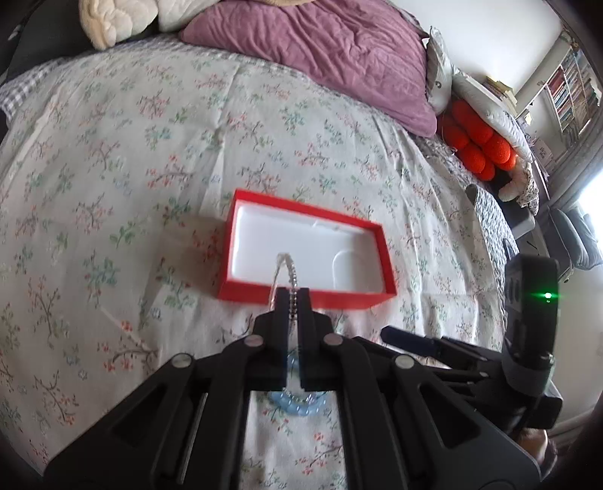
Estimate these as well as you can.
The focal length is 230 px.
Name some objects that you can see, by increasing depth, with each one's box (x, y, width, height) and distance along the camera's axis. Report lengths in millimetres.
- blue bead bracelet: [268, 353, 59, 63], 190 mm
- red box: [217, 189, 180, 120], 247 mm
- gray pillow: [426, 27, 27, 88], 544 mm

